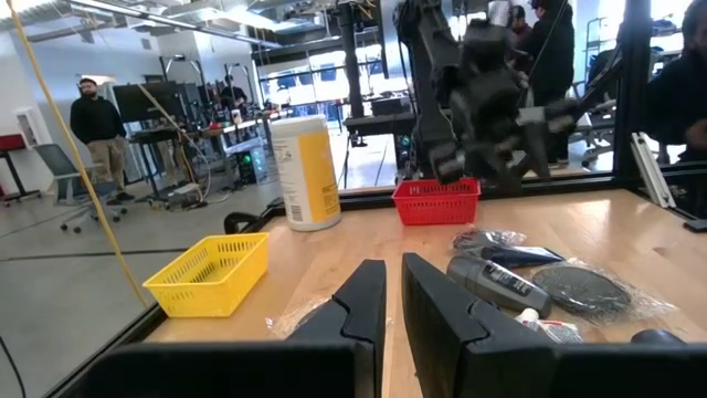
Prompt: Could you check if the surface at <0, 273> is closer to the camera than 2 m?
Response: No.

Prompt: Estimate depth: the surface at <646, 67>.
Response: 0.61 m.

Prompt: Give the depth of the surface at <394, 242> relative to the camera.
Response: 0.60 m.

